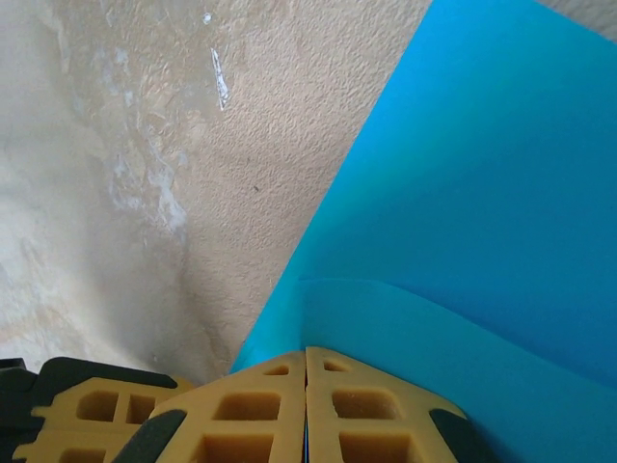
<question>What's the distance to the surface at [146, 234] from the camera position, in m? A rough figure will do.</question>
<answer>The camera is separated from the surface at [146, 234] by 0.12 m.</answer>
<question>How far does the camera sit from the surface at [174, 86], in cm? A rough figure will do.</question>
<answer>In camera coordinates, the surface at [174, 86] has a depth of 9 cm.</answer>
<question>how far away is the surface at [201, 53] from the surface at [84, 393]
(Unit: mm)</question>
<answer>The distance of the surface at [84, 393] from the surface at [201, 53] is about 99 mm.</answer>
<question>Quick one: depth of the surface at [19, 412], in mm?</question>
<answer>Along the camera's viewing axis, the surface at [19, 412] is 97 mm out.</answer>
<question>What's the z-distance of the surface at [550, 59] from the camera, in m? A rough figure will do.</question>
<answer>In camera coordinates, the surface at [550, 59] has a depth of 0.04 m.</answer>
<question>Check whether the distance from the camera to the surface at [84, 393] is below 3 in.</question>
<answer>No</answer>
